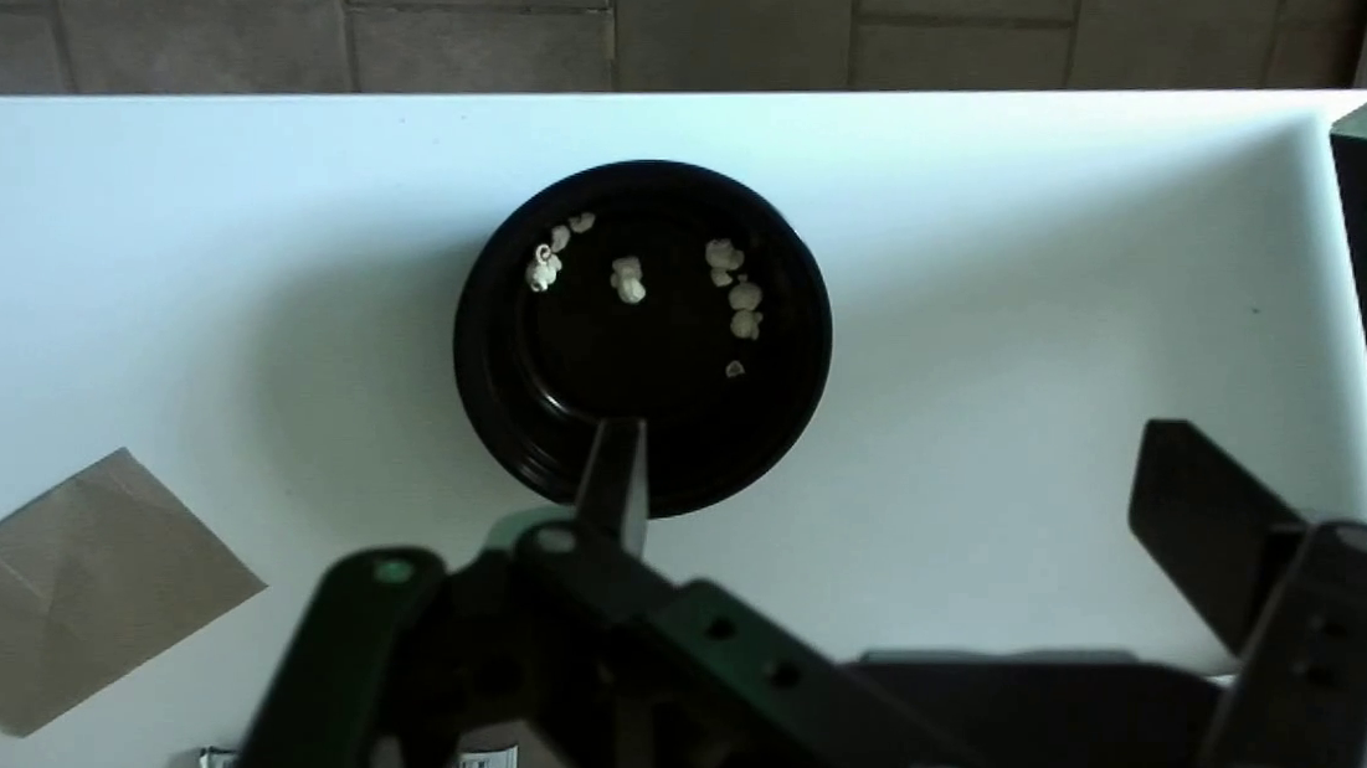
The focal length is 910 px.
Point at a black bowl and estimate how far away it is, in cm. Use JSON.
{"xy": [575, 359], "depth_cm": 47.8}
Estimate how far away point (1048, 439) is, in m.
0.55
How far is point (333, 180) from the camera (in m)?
0.43
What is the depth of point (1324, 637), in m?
0.09
